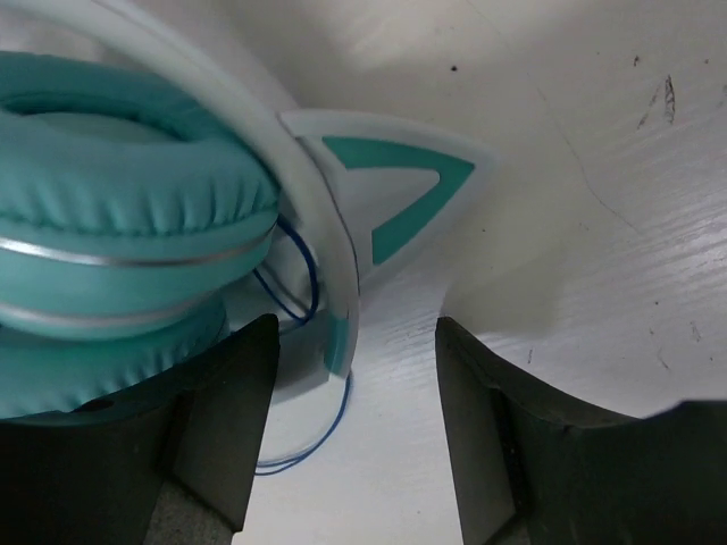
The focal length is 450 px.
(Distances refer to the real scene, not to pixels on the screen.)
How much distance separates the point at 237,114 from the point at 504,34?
0.066 m

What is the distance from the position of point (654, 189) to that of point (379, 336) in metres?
0.093

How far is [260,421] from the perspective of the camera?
0.411 ft

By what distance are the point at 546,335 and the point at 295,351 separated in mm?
84

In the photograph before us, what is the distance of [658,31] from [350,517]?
0.215m

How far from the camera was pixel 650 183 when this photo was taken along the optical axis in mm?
112

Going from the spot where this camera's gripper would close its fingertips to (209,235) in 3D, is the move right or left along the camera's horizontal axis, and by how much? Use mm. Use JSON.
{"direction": "left", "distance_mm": 30}

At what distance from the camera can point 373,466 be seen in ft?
0.615

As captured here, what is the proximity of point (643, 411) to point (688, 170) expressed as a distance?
0.077 metres

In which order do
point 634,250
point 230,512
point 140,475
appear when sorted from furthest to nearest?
point 634,250, point 230,512, point 140,475

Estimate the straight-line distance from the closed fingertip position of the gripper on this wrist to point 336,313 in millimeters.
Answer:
21

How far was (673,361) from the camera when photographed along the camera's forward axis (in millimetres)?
131

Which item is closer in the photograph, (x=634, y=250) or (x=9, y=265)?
(x=9, y=265)

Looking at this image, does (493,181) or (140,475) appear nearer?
(140,475)

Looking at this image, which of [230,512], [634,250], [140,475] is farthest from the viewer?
[634,250]

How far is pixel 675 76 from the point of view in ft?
0.332

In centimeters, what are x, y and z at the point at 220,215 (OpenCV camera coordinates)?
(-3.3, -1.2, 9.7)

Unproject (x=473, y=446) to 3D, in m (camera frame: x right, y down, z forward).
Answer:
(0.021, 0.038, 0.094)

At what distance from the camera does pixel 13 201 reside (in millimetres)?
76

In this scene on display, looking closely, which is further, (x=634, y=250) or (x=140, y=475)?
(x=634, y=250)

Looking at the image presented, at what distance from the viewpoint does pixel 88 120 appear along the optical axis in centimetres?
9.0

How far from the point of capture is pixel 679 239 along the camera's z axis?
116 millimetres

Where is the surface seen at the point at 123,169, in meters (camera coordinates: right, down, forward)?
(-0.047, -0.019, 0.082)

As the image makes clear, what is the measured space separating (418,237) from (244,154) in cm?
5.4

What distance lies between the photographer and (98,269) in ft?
0.282

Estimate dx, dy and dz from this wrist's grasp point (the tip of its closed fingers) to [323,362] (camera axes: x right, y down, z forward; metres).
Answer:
(-0.012, 0.014, 0.006)

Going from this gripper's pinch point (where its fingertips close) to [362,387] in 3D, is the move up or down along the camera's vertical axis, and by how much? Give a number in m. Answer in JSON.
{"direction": "down", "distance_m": 0.026}
